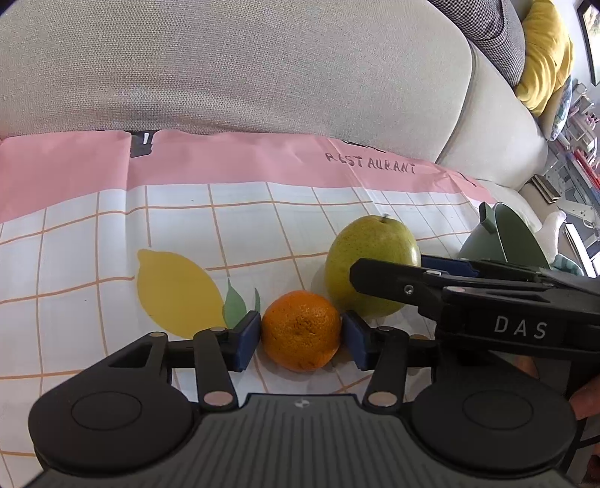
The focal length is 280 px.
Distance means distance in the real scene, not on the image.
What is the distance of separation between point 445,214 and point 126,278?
1.200ft

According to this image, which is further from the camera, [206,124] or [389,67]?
[389,67]

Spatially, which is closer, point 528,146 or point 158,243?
point 158,243

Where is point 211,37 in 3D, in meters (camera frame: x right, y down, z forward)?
(-0.089, -0.213, 0.208)

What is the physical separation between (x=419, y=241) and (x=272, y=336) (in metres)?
0.210

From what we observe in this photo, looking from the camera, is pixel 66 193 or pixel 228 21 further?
pixel 228 21

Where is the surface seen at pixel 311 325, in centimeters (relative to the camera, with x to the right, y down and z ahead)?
(0.5, 3.5, 12.9)

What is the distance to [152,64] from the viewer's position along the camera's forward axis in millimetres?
198

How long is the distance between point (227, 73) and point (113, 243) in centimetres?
20.8

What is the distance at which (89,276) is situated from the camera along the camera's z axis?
0.427 feet

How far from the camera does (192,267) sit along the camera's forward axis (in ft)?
0.535

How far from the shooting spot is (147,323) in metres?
0.132

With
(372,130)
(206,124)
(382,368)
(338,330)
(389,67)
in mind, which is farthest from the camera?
(372,130)

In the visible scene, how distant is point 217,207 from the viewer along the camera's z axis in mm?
194

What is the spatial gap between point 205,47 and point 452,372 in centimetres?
31.2

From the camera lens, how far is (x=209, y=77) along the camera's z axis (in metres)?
0.237

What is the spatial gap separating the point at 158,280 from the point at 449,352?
150 mm

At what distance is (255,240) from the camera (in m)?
0.194

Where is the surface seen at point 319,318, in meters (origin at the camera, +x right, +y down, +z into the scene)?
(0.009, 0.032, 0.132)

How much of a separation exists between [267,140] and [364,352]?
0.758ft

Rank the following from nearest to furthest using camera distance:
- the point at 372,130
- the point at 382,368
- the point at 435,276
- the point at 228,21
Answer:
the point at 382,368
the point at 435,276
the point at 228,21
the point at 372,130

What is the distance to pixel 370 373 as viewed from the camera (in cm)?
17.7

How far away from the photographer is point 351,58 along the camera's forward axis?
28.7 centimetres
